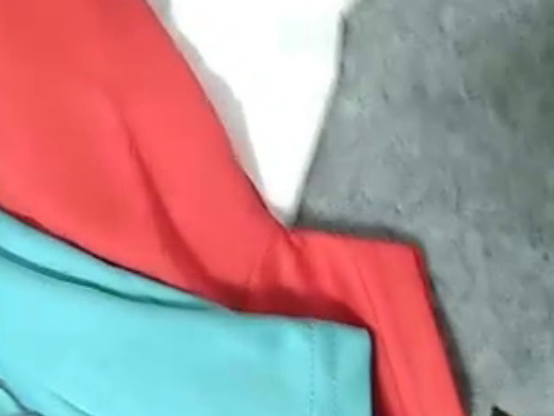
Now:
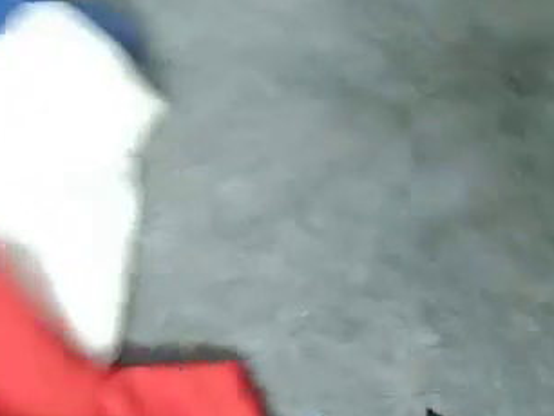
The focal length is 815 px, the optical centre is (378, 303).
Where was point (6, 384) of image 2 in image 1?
[189, 220]
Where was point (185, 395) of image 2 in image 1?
[359, 267]
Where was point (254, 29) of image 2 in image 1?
out of view
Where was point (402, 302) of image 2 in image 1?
out of view
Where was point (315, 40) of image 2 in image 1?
out of view
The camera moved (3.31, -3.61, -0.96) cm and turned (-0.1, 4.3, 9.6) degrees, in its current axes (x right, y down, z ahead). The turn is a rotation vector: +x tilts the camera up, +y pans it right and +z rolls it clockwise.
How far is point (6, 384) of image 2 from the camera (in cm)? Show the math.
Match in image 1: (189, 220)
Lens distortion: small
Without the rotation = (189, 220) rotated by (0.1, -4.3, -9.6) degrees = (112, 255)
Disparity in y = 255 - 384 = -129 px
Pixels from centre = 255 - 303 = -48 px
Depth = (focal length · move down - pixels from centre · move ahead) / disparity = (815 · (-3.61) - (-48) · (-0.96)) / (-129) = (-2942.15 - 46.08) / (-129) = -2988.23 / (-129) = 23.2 cm
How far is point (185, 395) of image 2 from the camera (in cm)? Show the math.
Match in image 1: (359, 267)
Lens distortion: small
Without the rotation = (359, 267) rotated by (0.1, -4.3, -9.6) degrees = (292, 274)
Disparity in y = 274 - 395 = -121 px
Pixels from centre = 274 - 303 = -29 px
Depth = (focal length · move down - pixels from centre · move ahead) / disparity = (815 · (-3.61) - (-29) · (-0.96)) / (-121) = (-2942.15 - 27.84) / (-121) = -2969.99 / (-121) = 24.5 cm
